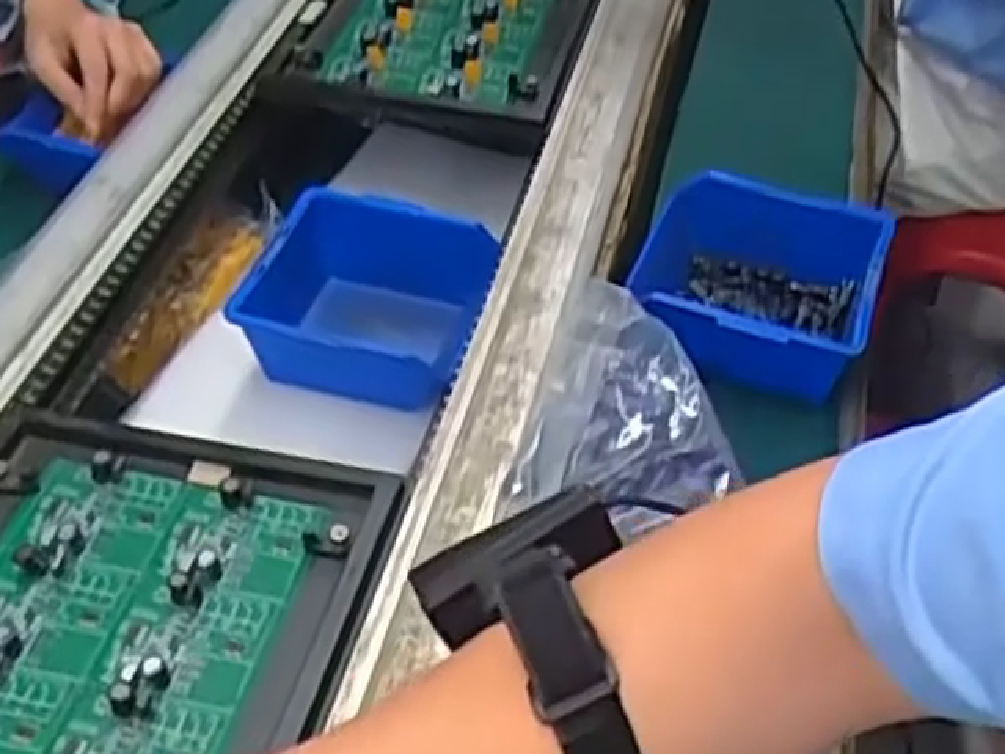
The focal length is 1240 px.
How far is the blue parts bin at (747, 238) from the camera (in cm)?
69.5
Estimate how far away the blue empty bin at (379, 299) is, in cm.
73.0
